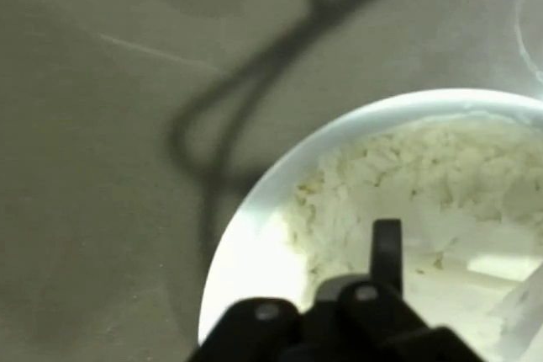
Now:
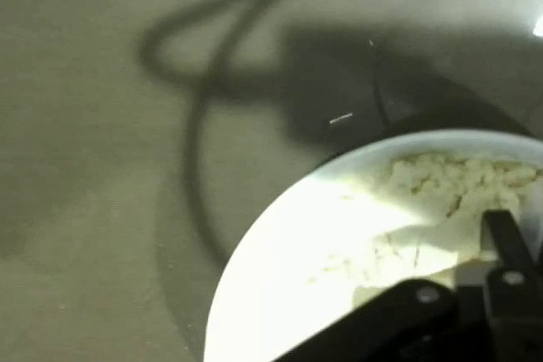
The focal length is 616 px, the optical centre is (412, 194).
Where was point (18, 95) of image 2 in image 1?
[11, 131]
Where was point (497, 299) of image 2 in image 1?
on the gripper
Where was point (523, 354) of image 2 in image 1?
on the gripper
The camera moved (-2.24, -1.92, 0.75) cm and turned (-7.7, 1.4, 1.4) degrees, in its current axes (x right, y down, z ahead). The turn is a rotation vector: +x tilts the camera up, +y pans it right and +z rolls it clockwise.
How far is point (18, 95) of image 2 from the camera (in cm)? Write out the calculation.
Same point in image 1: (11, 131)
Lens distortion: small
With the camera's turn undone = (11, 131) rotated by (7.7, -1.4, -1.4) degrees = (-23, 54)
Disparity in x = -23 − 18 = -41 px
Pixels from centre = -23 − 412 = -435 px
Depth = (focal length × move right − pixels from centre × move ahead) / disparity = (616 × (-2.24) − (-435) × 0.75) / (-41) = (-1379.84 − (-326.25)) / (-41) = -1053.59 / (-41) = 25.7 cm
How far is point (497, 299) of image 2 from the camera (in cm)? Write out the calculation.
Same point in image 1: it moves with the camera, so can't triangulate
Depth ≈ 12.0 cm
